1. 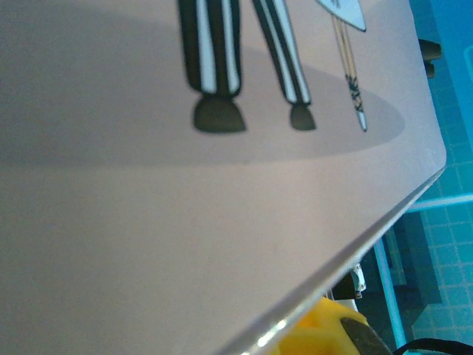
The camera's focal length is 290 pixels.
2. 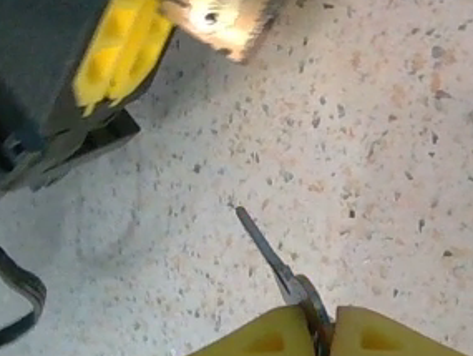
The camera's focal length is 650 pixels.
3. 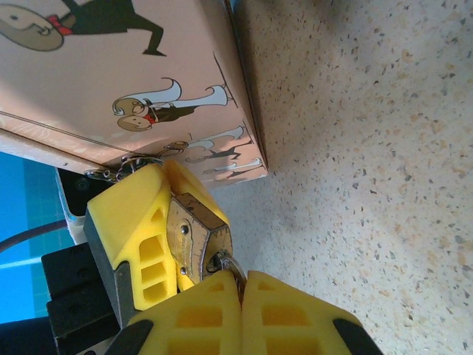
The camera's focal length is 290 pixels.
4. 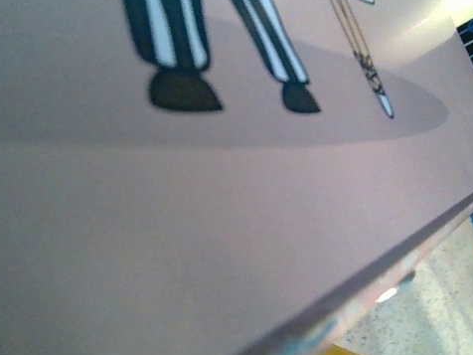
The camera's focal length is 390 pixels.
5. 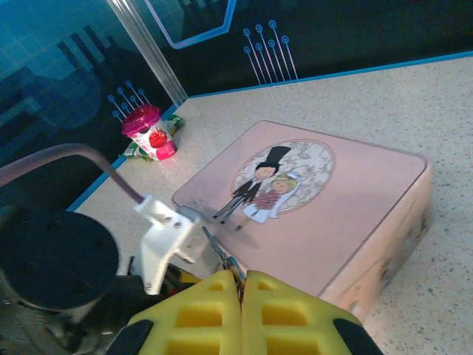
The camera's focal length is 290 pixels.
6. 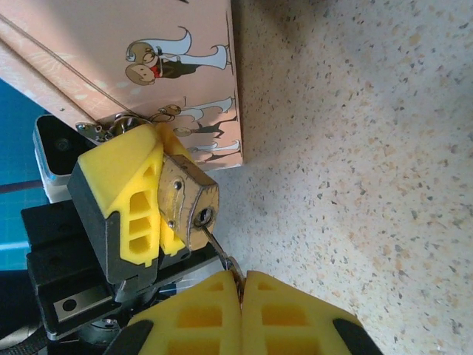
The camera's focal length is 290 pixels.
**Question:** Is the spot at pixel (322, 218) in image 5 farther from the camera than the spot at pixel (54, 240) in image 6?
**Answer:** Yes.

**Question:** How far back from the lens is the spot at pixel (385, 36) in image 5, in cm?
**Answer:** 53.7 centimetres.

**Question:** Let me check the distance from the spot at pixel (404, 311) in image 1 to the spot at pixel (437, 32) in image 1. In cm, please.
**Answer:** 54.9 centimetres.

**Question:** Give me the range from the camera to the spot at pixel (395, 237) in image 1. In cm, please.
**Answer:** 55.8 centimetres.

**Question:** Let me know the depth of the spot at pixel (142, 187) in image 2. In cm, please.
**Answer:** 25.6 centimetres.

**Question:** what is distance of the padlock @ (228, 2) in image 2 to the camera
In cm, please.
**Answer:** 15.0 centimetres.

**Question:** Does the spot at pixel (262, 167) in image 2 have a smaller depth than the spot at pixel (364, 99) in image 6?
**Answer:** No.

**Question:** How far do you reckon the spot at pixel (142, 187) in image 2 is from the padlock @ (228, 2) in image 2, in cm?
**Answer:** 12.0 centimetres.

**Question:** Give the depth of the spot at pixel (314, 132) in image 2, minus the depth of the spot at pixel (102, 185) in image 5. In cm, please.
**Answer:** -55.2 centimetres.

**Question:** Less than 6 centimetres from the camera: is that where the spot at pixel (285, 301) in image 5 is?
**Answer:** No.

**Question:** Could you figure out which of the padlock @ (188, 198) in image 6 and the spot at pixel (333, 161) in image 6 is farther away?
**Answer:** The spot at pixel (333, 161) in image 6.

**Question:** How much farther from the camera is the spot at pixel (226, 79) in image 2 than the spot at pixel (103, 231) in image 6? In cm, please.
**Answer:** 9.0 centimetres.

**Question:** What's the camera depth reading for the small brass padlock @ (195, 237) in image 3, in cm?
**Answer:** 9.6 centimetres.

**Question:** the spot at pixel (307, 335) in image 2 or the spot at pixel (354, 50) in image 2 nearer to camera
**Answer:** The spot at pixel (307, 335) in image 2.

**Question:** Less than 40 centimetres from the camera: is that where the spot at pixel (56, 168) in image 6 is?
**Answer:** Yes.

